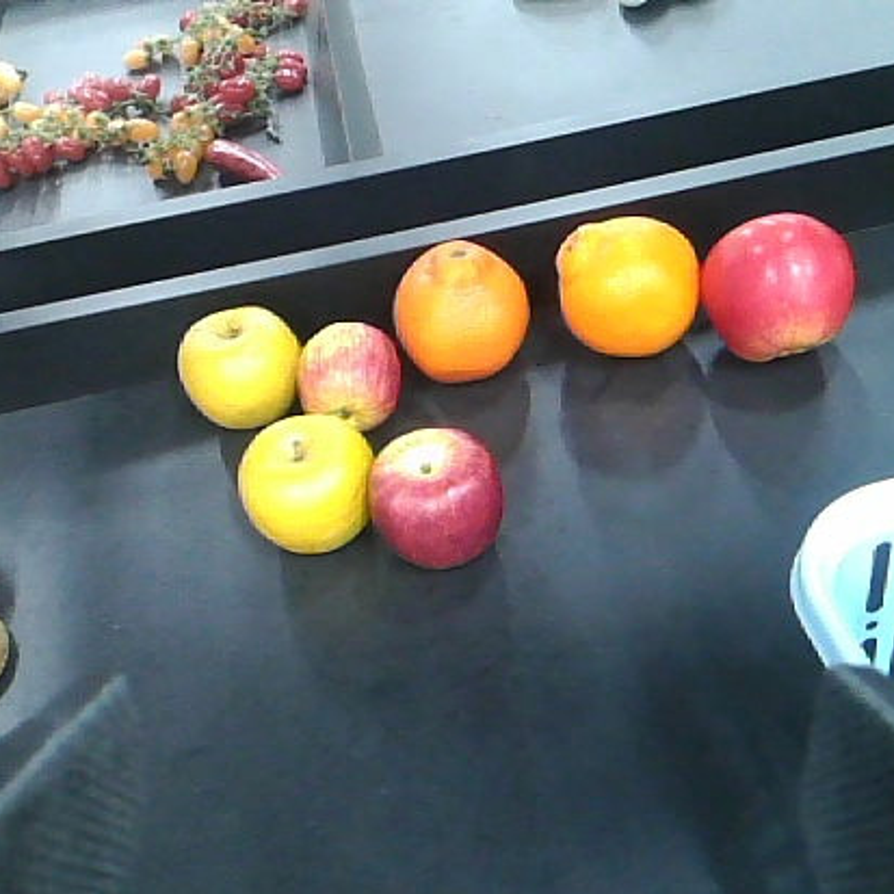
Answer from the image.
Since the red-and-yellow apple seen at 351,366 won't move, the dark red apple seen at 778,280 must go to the left in the image to meet it.
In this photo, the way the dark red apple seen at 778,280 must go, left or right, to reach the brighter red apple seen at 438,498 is left.
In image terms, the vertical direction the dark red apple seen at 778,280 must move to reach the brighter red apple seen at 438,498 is down.
